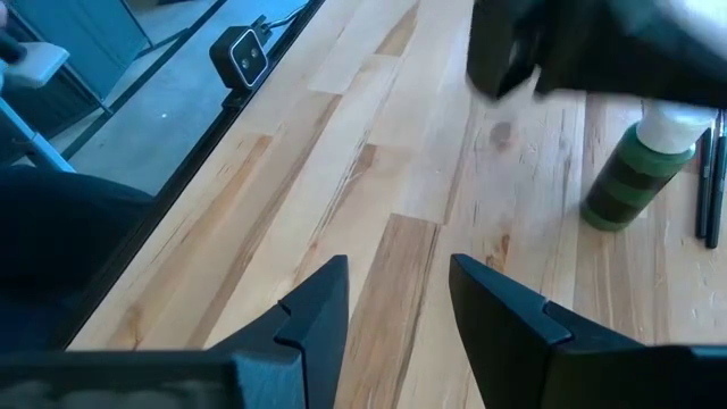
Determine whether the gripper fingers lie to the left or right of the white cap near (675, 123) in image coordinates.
Left.
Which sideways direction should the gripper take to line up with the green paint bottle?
Right.
